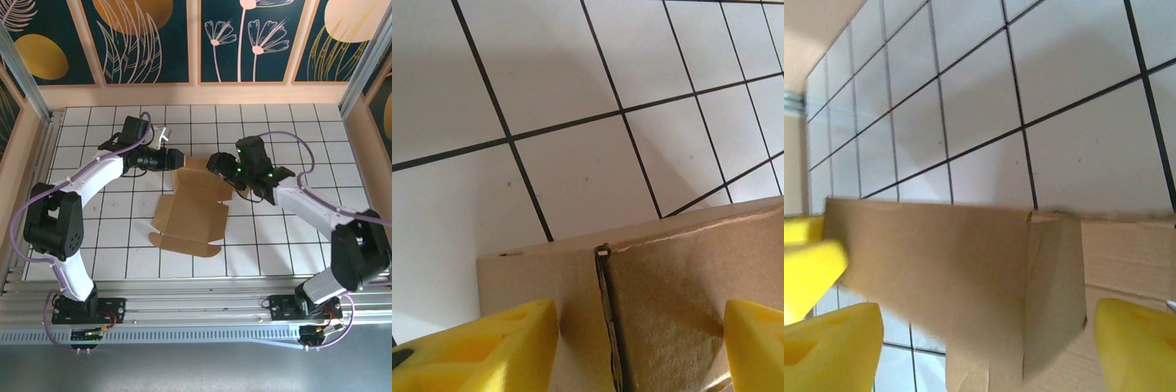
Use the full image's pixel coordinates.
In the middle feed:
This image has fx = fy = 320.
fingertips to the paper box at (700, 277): 0.8in
